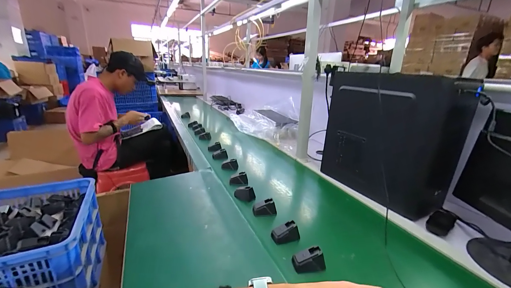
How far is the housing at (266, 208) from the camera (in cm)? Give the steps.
Edges: (252, 209), (276, 209)
Physical size ≈ 7.1 cm
Size in pixels = 276 - 252 = 24 px
Focal length ≈ 230 px
Distance = focal length * physical size / size in pixels = 230 * 7.1 / 24 = 68.0 cm
